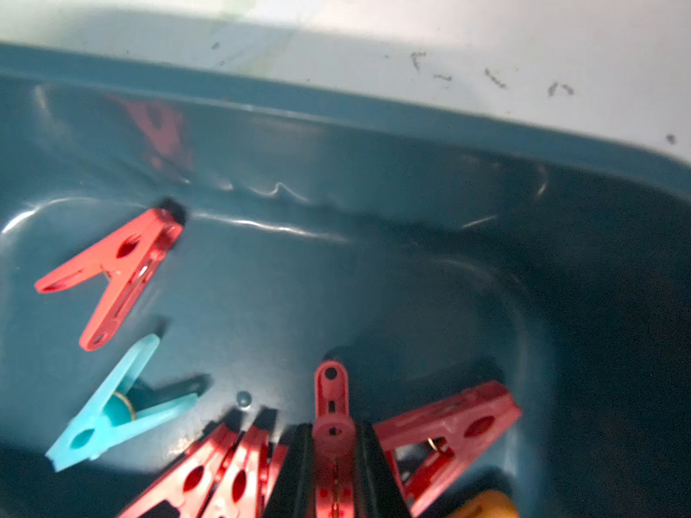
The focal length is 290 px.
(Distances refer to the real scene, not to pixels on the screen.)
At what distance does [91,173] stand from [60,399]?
8.5 cm

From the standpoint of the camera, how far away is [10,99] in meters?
0.07

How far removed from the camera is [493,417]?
0.11 m

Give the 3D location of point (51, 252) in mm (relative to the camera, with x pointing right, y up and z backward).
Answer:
(-118, 2, -109)

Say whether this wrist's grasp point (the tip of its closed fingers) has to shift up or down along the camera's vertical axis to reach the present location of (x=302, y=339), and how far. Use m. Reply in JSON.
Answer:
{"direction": "up", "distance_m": 0.024}

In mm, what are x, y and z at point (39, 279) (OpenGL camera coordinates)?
(-122, -8, -108)

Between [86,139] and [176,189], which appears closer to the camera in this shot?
[86,139]

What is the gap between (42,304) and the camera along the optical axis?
0.353 ft

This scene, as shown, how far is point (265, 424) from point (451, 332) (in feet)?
0.26

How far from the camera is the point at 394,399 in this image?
0.11 meters

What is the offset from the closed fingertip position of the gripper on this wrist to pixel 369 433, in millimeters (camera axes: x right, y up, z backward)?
(12, 6, 10)

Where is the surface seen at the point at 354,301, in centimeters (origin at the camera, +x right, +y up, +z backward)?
(0.3, -1.6, -11.3)

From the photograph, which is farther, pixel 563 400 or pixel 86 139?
pixel 563 400

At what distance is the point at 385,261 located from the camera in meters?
0.11

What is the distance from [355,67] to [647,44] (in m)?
0.11

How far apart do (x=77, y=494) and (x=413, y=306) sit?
0.15 meters

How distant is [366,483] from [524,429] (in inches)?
3.18

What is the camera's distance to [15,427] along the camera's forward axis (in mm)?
107

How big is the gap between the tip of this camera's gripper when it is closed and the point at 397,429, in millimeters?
28

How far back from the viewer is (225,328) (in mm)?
112

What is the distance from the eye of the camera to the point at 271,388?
0.368ft

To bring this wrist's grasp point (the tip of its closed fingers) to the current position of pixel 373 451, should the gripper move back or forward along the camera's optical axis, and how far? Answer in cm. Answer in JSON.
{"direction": "back", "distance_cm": 1.7}

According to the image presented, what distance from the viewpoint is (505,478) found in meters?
0.11
